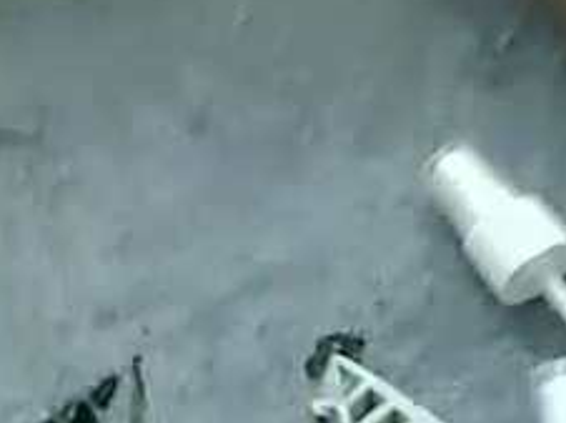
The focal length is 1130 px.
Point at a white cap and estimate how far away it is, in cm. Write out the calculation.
Location: (519, 249)
Endpoints: (442, 150), (547, 281)
Span in pixels = √((547 - 442)² + (281 - 150)²) = 168 px
Real span ≈ 4.3 cm
Depth = focal length · real span / span in pixels = 1130 · 4.3 / 168 = 28.9 cm
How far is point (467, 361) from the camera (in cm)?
27.8
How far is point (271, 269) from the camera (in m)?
0.302
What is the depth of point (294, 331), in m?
0.292
